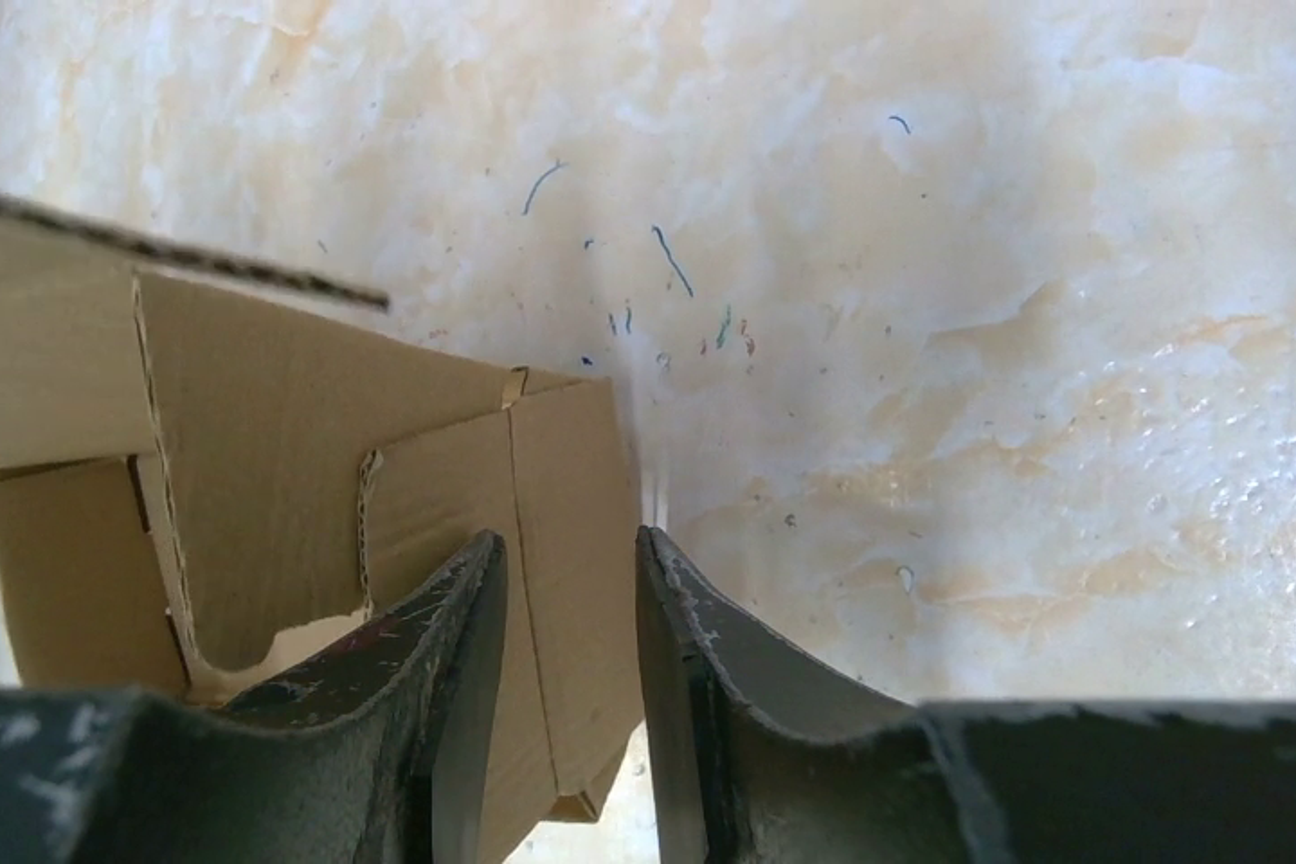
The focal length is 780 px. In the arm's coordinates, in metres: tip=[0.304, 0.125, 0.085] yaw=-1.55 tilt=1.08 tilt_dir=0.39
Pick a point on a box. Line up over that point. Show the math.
Box: pixel (242, 459)
Where the gripper would land: (721, 535)
Gap right in the image ≈ -0.020 m
Gap up in the image ≈ 0.013 m
Image right, in the arm's axes = (cos(yaw), sin(yaw)) = (cos(-1.55), sin(-1.55)) = (0.021, -1.000)
Image up, in the arm's axes = (-sin(yaw), cos(yaw)) = (1.000, 0.021)
Move = gap right * image right + gap up * image up = -0.020 * (0.021, -1.000) + 0.013 * (1.000, 0.021) = (0.013, 0.020) m
New position = tip + move = (0.304, 0.125) + (0.013, 0.020) = (0.317, 0.145) m
Length of the move = sqrt(0.013^2 + 0.020^2) = 0.024 m
Lined up before moving (within 0.02 m)? 0.024 >= 0.02, so no
